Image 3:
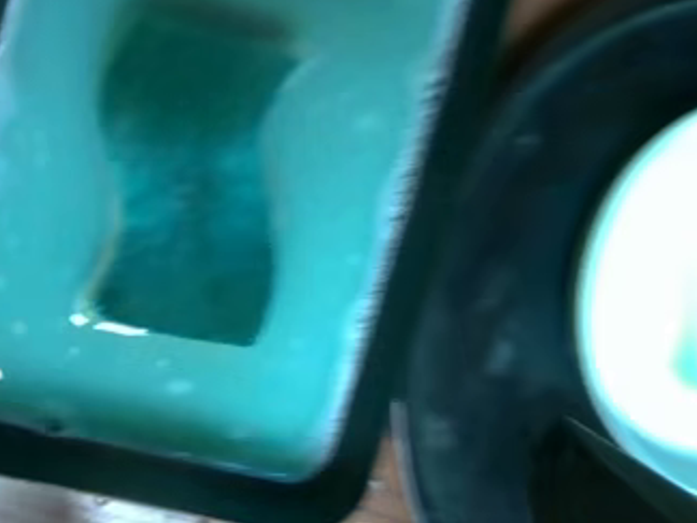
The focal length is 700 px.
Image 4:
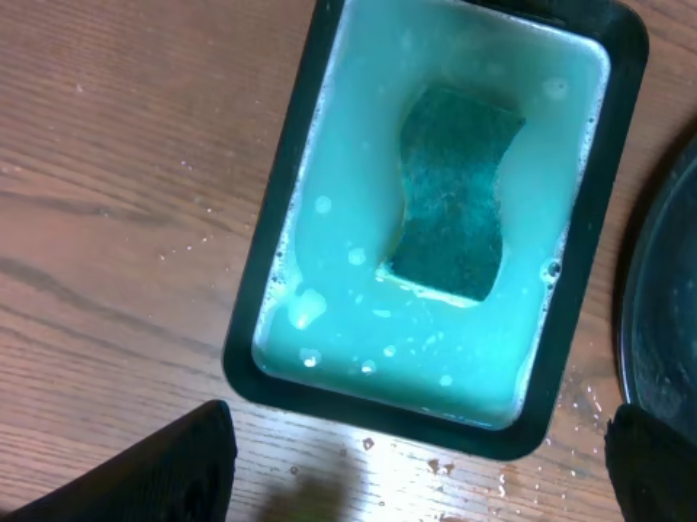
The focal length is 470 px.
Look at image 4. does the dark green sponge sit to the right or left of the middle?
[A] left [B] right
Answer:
B
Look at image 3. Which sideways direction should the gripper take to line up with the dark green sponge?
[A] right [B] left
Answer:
B
